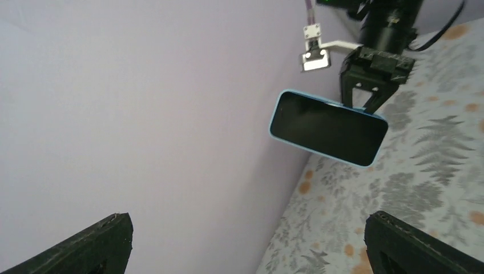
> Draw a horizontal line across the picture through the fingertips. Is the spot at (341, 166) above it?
yes
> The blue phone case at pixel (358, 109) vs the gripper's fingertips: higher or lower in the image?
higher
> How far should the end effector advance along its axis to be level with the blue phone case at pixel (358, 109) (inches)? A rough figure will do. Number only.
10
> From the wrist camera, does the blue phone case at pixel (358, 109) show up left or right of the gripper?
right
